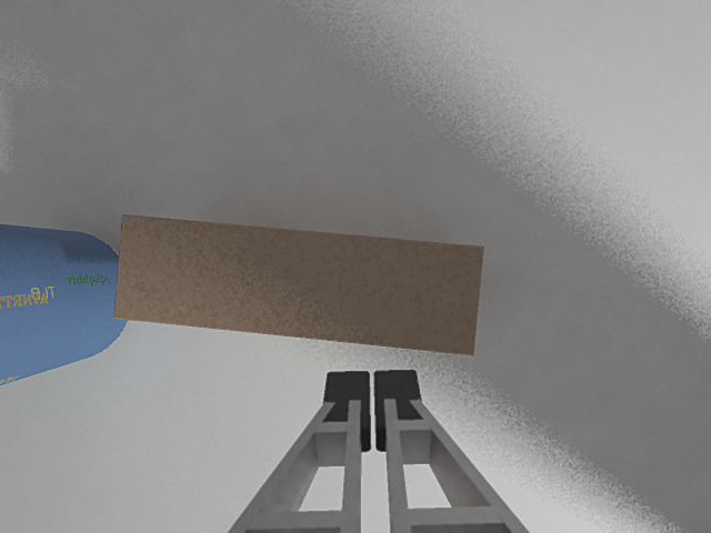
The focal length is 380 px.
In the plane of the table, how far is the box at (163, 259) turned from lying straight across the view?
5°
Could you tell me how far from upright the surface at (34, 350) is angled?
0°
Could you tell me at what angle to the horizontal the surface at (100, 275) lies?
90°
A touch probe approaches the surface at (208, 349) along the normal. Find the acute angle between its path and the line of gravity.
0°
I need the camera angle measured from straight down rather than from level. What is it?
5°
